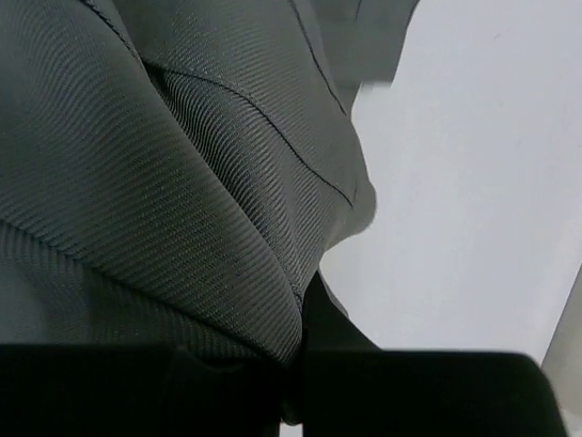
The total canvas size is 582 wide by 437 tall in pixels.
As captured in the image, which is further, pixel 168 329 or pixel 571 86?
pixel 571 86

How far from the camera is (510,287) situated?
53.8 centimetres

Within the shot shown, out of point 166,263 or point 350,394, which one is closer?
point 350,394

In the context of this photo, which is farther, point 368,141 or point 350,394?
point 368,141

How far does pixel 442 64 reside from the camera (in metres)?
0.35

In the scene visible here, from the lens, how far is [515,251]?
0.51 m

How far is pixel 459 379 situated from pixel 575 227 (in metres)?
0.63

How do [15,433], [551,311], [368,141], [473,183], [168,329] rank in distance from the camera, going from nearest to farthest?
[15,433] < [168,329] < [368,141] < [473,183] < [551,311]

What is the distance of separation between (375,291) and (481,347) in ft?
0.82

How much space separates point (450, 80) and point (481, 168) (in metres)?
0.11

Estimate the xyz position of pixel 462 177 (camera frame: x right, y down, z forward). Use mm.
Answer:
(174, -41, 414)

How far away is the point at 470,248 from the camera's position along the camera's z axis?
465mm

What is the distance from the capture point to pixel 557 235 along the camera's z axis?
536 millimetres

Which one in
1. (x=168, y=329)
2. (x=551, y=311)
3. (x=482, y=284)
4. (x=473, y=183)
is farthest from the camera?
(x=551, y=311)

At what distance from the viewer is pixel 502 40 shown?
0.36 m

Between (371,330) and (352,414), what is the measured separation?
0.44m

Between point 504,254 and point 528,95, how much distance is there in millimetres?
195

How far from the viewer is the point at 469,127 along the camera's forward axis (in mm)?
390

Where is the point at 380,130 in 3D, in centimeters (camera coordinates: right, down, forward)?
(7.6, -7.4, 35.0)

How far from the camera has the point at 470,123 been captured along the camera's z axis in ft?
1.27

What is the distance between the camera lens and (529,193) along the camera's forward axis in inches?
18.56

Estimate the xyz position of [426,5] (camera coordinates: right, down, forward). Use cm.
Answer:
(10.6, -16.6, 32.0)

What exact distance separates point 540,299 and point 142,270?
651 millimetres
